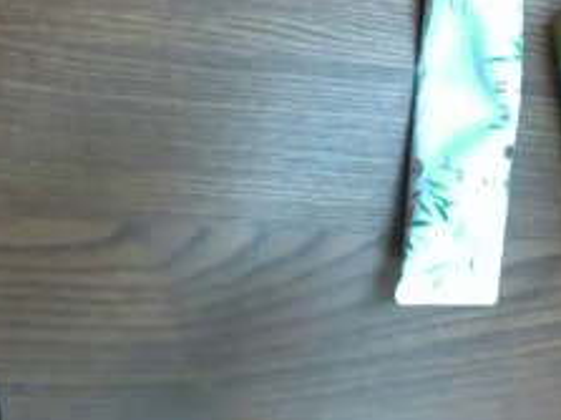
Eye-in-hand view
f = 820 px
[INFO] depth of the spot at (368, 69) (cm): 44.0
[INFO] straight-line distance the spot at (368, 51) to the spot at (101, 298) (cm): 18.8
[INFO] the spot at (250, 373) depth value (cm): 44.3
